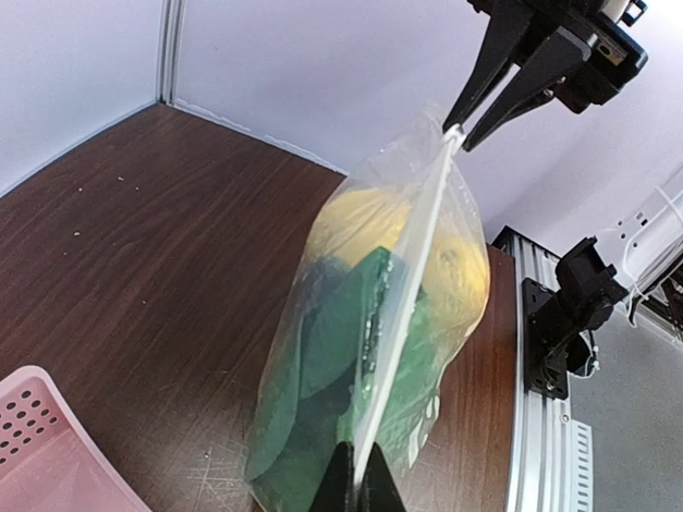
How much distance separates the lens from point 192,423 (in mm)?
264

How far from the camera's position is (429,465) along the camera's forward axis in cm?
29.1

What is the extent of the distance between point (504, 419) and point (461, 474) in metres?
0.089

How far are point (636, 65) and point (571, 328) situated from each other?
352 millimetres

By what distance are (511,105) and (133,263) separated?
0.372 m

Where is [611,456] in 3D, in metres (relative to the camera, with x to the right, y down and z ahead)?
(0.344, 0.255, 0.330)

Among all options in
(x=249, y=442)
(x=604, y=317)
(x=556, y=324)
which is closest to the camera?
(x=249, y=442)

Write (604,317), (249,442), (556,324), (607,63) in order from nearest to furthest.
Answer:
(607,63), (249,442), (604,317), (556,324)

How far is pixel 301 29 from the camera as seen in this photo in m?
0.507

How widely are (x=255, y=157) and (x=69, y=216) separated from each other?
288 millimetres

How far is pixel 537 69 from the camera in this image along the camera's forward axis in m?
0.142

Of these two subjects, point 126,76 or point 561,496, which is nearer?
point 561,496

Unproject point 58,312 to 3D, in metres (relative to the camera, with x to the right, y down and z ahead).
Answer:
(-0.279, 0.052, 0.284)

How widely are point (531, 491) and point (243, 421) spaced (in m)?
0.295

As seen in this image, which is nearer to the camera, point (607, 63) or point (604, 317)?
point (607, 63)

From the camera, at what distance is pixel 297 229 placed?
0.459 meters

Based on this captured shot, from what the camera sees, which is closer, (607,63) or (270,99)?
(607,63)

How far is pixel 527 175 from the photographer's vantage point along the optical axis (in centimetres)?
53.6

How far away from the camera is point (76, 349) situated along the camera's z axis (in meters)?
0.269

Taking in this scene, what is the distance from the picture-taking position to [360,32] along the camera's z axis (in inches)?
19.08

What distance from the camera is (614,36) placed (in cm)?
12.0

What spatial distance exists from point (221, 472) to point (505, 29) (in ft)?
1.127

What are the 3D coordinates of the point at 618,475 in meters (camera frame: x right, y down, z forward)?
(0.348, 0.275, 0.312)
